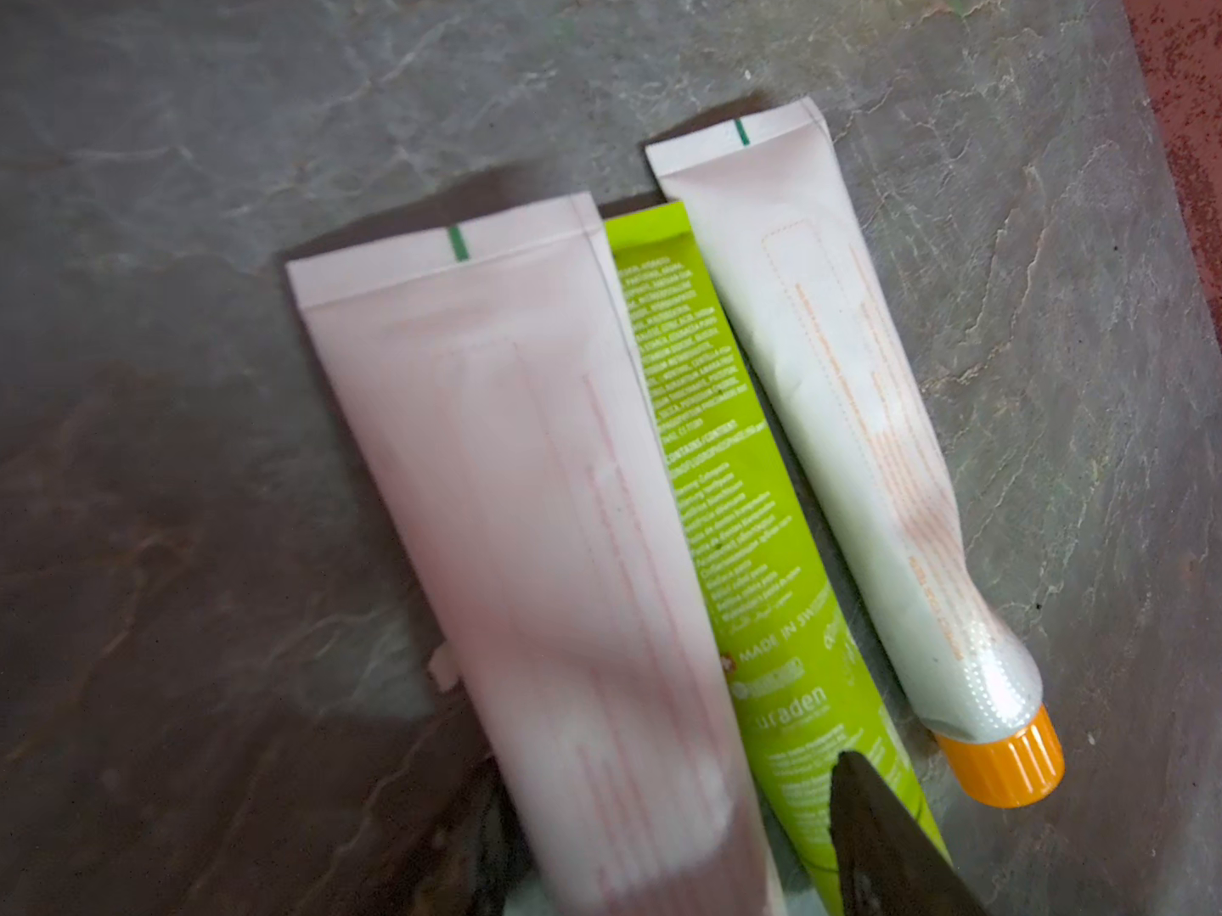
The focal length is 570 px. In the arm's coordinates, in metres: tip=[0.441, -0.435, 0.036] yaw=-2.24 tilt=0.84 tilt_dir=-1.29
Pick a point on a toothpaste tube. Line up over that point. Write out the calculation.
Toothpaste tube: at (554, 529)
Spot straight below the gripper: (674, 783)
Error right in the image ≈ -0.023 m
Error up in the image ≈ 0.038 m
Image right, in the arm's axes = (cos(yaw), sin(yaw)) = (cos(-2.24), sin(-2.24)) = (-0.620, -0.784)
Image up, in the arm's axes = (-sin(yaw), cos(yaw)) = (0.784, -0.620)
Move = error right · image right + error up · image up = -0.023 · (-0.620, -0.784) + 0.038 · (0.784, -0.620) = (0.044, -0.006) m
New position = tip + move = (0.441, -0.435) + (0.044, -0.006) = (0.485, -0.441) m
Distance to move = √(0.044² + (-0.006)²) = 0.044 m
Lined up before the move (within 0.02 m)? 0.044 ≥ 0.02, so no
